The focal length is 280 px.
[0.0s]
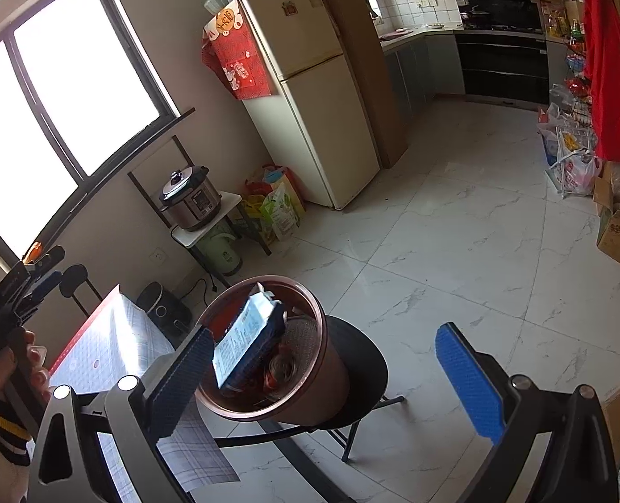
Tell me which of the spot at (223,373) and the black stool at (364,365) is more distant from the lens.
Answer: the black stool at (364,365)
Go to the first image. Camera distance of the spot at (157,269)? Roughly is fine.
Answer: around 1.6 meters
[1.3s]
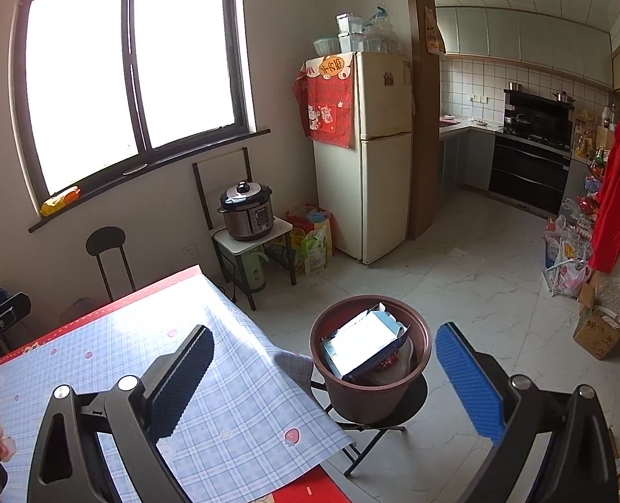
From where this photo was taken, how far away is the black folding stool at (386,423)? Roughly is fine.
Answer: around 0.6 meters
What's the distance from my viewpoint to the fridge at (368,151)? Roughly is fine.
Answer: around 1.4 meters
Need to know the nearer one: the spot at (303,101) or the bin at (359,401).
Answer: the bin at (359,401)
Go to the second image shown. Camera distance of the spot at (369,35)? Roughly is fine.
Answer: around 1.2 meters
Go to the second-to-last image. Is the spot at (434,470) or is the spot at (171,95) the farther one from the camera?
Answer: the spot at (171,95)
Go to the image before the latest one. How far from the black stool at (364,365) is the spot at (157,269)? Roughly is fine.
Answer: around 1.5 meters
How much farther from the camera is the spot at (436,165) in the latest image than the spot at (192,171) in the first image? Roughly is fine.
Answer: 0.7 meters
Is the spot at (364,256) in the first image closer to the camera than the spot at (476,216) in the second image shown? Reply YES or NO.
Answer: YES
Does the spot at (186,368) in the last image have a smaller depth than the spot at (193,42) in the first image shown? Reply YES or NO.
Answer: YES
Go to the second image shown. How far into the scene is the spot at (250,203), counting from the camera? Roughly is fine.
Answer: around 1.3 meters
